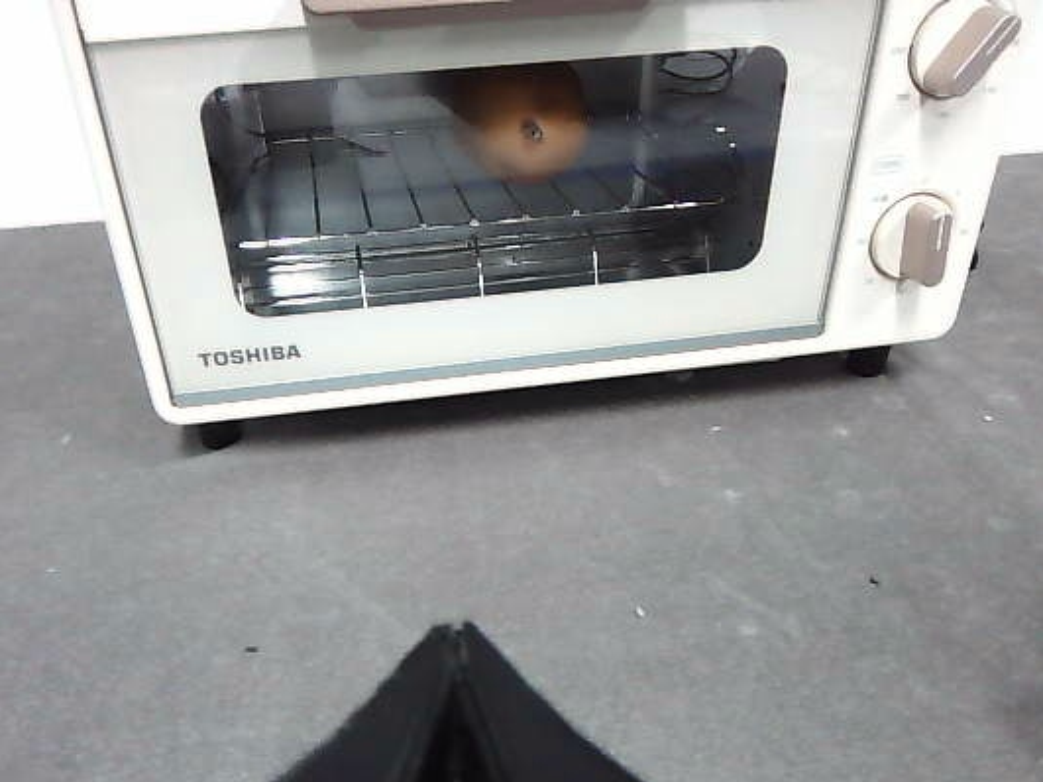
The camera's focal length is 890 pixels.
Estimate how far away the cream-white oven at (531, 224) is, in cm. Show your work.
Actual size ≈ 35.4 cm
Edges: (107, 224), (981, 224)
Size in pixels = 981 - 107 = 874 px
Distance = focal length × actual size / size in pixels = 890 × 35.4 / 874 = 36.0 cm
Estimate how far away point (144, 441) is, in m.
0.42
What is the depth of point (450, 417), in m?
0.42
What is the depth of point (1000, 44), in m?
0.33
